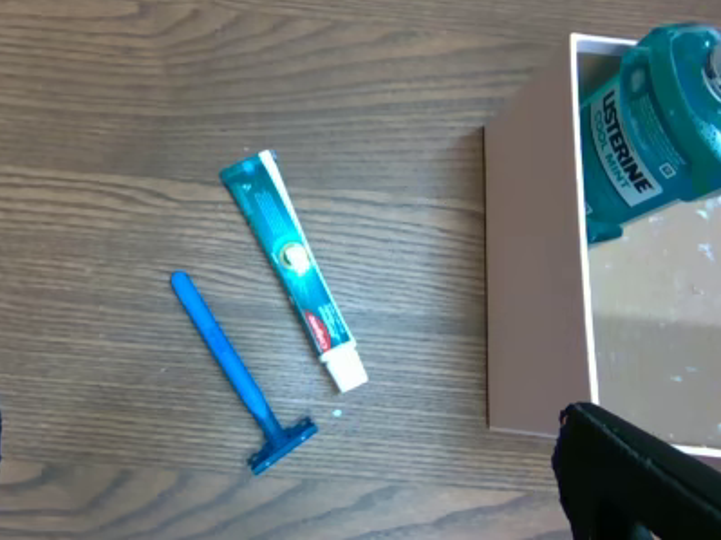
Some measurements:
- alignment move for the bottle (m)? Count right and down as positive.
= (0.163, -0.002)
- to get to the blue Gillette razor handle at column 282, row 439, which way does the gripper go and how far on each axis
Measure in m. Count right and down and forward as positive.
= (0.005, 0.162, 0.148)
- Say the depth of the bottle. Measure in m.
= 0.236
